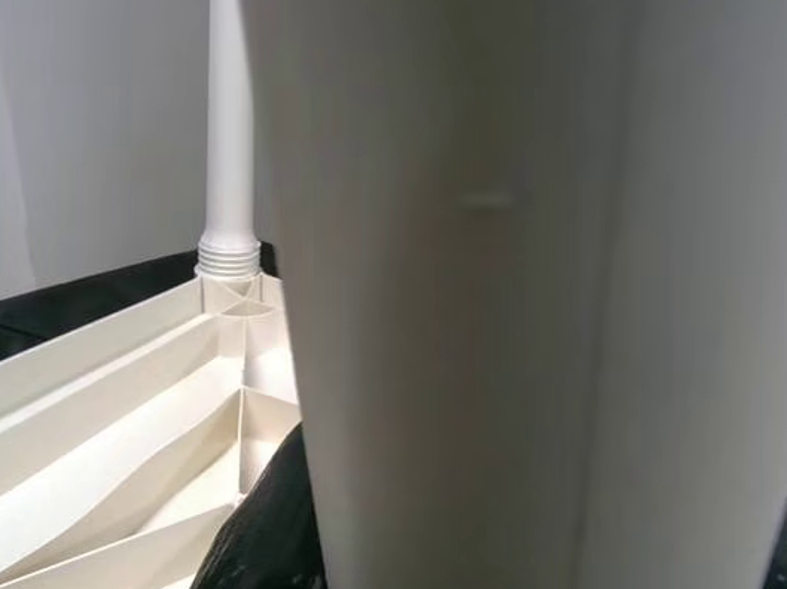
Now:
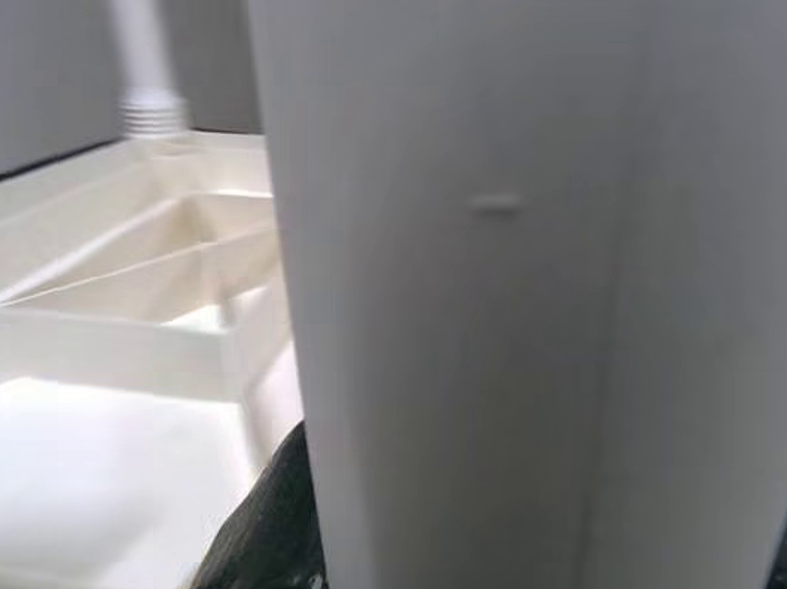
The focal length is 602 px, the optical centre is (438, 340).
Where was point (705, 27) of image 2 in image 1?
out of view
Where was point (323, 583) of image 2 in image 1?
moved
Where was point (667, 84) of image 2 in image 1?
out of view
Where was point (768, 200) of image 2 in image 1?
out of view
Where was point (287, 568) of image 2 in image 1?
on the gripper
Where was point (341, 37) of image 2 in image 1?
out of view
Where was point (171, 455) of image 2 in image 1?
out of view
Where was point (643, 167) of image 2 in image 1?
out of view
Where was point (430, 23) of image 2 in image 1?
out of view
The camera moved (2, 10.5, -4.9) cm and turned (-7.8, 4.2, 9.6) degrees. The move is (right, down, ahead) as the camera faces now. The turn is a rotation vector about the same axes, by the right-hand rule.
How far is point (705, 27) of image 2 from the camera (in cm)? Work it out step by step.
In image 1: out of view, so can't triangulate
Depth ≈ 4.1 cm
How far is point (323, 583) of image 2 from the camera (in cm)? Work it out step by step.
In image 1: it moved, so can't triangulate
Depth ≈ 5.9 cm
